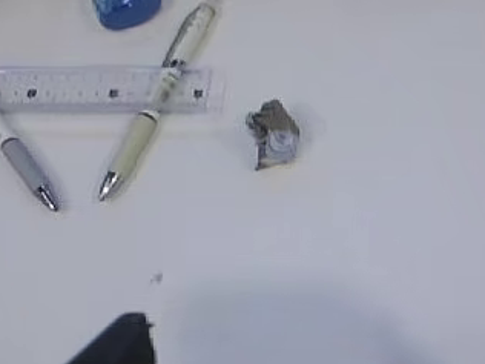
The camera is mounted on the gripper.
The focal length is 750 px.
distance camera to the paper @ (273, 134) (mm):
390
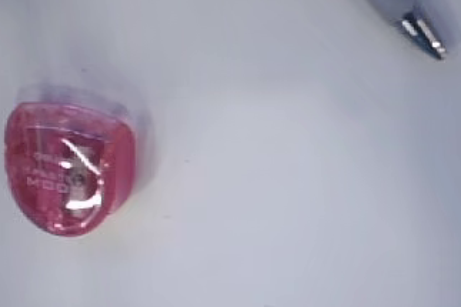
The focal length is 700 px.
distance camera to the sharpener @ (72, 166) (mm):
217
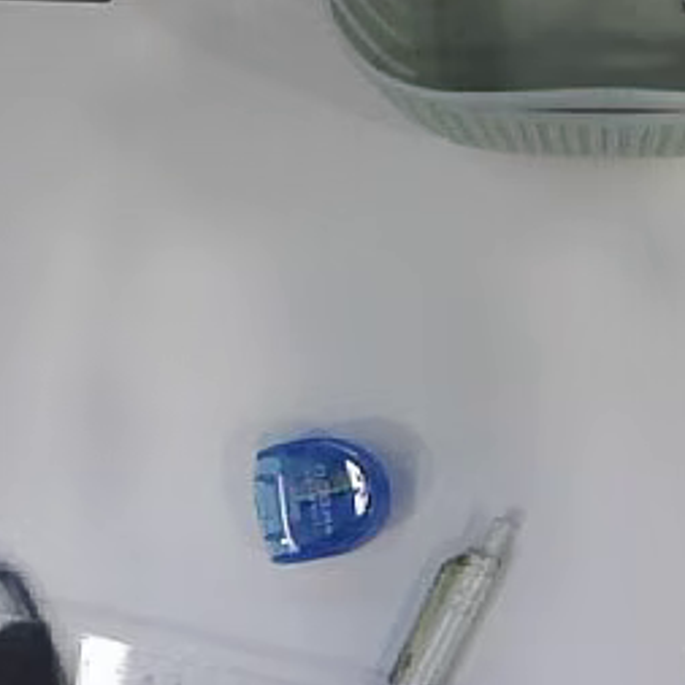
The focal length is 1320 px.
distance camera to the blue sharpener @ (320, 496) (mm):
399
